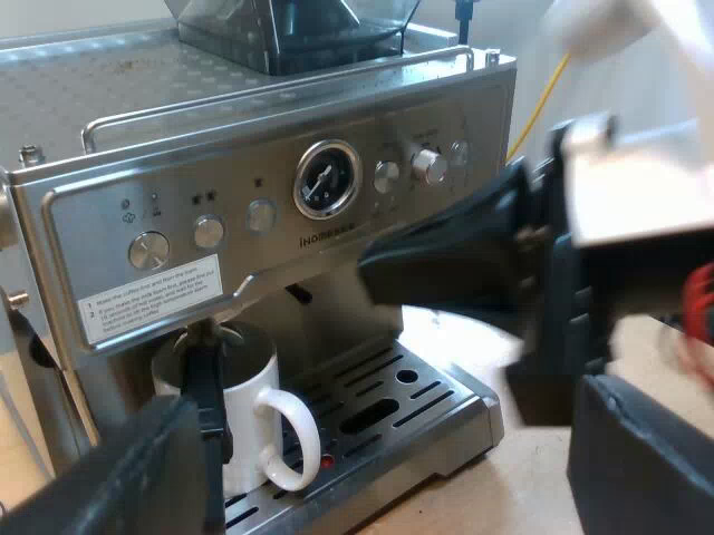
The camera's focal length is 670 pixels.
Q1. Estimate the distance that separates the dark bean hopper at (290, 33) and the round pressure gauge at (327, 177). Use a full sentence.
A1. Measured in 3D, the distance from the dark bean hopper at (290, 33) to the round pressure gauge at (327, 177) is 3.5 in.

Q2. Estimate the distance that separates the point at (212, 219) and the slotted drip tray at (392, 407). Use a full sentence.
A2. Measured in 3D, the distance from the point at (212, 219) to the slotted drip tray at (392, 407) is 10.7 in.

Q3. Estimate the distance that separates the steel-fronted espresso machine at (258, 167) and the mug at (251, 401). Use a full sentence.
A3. Measured in 3D, the distance from the steel-fronted espresso machine at (258, 167) to the mug at (251, 401) is 6.4 in.

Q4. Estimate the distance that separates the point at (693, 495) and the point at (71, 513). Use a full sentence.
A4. Measured in 3D, the distance from the point at (693, 495) to the point at (71, 513) is 2.9 in.

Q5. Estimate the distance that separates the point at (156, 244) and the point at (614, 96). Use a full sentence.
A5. Measured in 3D, the distance from the point at (156, 244) to the point at (614, 96) is 50.6 in.

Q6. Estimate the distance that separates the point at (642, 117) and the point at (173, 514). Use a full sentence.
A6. Measured in 3D, the distance from the point at (642, 117) to the point at (173, 514) is 55.4 in.

